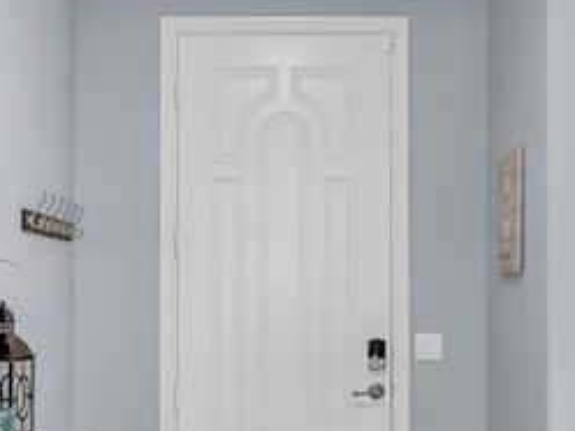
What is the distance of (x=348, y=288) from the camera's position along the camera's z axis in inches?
145

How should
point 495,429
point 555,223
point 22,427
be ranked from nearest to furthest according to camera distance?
point 22,427, point 555,223, point 495,429

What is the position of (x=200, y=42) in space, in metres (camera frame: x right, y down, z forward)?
(-0.37, -0.73, 3.78)

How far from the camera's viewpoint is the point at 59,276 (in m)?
3.41

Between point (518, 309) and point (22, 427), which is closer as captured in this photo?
point (22, 427)

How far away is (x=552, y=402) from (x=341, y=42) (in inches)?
70.5

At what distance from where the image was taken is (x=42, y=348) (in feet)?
10.4

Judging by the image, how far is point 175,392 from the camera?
143 inches

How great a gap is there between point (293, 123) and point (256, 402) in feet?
3.94

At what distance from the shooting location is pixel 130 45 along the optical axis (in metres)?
3.78

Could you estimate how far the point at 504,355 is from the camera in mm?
3353

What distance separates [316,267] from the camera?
3686 millimetres

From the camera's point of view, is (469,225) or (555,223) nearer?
(555,223)

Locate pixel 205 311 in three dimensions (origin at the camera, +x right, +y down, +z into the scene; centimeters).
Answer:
(-35, 42, 368)

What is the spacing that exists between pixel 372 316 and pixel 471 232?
1.82 feet

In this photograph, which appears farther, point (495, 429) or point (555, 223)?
point (495, 429)

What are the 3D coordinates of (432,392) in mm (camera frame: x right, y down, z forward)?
(615, 755, 3617)

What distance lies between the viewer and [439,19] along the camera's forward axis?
3.79 metres

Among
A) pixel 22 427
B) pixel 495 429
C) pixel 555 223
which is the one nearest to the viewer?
pixel 22 427

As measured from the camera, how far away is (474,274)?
12.1 feet

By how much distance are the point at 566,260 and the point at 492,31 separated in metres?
1.24

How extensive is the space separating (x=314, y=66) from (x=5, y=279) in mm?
1662

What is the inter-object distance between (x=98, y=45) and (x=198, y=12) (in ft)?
1.47
